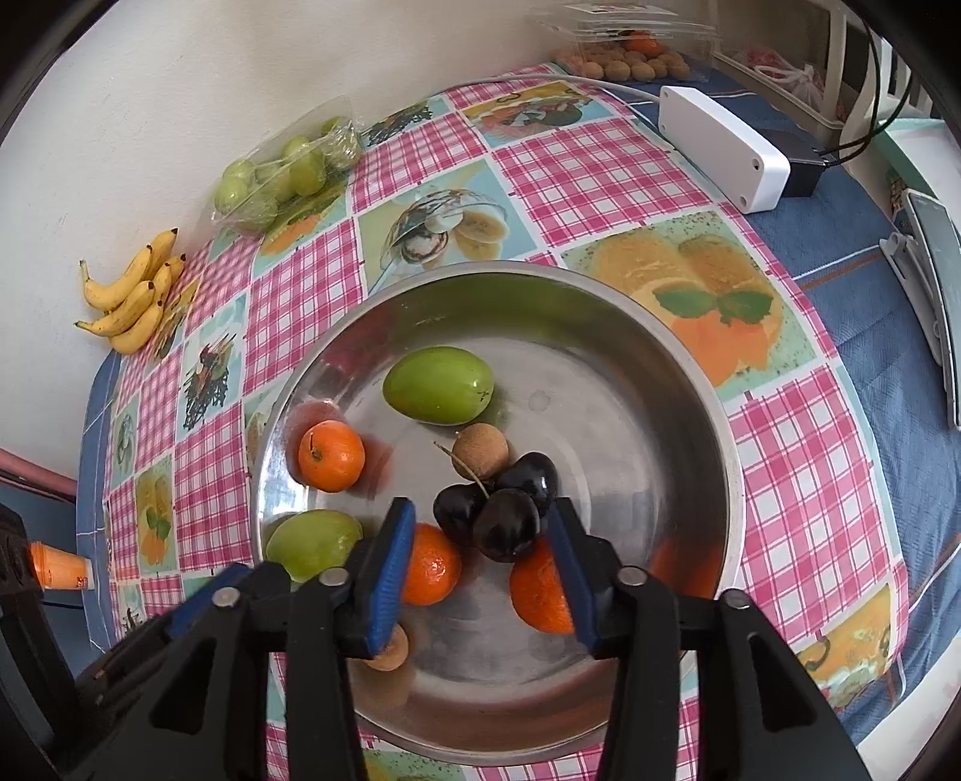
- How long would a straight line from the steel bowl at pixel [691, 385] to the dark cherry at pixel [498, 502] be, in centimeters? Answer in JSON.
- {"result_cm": 8.7}
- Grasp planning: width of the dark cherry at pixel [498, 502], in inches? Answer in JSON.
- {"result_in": 0.9}
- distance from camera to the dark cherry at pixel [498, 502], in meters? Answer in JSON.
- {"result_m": 0.131}
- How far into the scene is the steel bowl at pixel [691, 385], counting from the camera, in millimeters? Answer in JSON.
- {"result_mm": 125}
